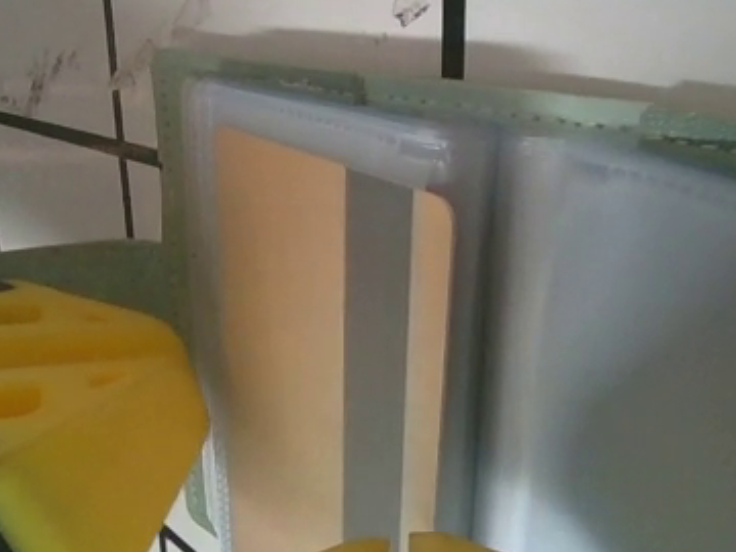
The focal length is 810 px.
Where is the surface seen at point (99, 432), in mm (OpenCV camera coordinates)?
(-38, 22, 115)

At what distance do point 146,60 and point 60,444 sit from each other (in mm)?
88

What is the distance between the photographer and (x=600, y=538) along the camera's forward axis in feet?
0.323

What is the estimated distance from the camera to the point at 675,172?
0.080 meters

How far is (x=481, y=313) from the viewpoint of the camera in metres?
0.100

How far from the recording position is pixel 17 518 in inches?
4.07

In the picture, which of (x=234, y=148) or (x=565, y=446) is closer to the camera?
(x=565, y=446)

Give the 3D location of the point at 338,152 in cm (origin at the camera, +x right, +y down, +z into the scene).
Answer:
(-0.4, -1.6, 10.3)

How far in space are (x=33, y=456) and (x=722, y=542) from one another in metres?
0.084

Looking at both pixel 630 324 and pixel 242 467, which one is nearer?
pixel 630 324

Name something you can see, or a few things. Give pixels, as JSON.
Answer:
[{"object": "window pocket", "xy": [285, 350]}]

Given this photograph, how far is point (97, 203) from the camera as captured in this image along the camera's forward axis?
199 millimetres

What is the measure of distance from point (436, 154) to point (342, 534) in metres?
0.063

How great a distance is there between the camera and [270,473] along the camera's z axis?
138mm

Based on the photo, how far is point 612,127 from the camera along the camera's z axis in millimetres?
90

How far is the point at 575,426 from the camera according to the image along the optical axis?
9.7 cm

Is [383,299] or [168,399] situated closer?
[383,299]

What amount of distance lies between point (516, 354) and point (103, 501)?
6.2 cm
